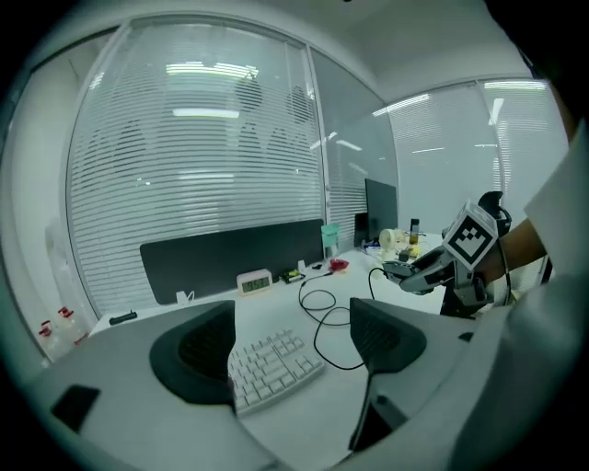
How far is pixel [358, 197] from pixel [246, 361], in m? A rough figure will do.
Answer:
Looks like 1.14 m.
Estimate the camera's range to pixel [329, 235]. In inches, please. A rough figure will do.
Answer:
That's 31 in.
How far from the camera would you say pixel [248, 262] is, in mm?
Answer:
It's about 562 mm away.
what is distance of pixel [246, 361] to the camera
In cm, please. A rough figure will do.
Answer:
23 cm or so.
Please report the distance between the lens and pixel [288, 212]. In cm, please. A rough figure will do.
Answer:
71 cm or so.
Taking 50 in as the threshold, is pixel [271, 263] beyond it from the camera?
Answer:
no
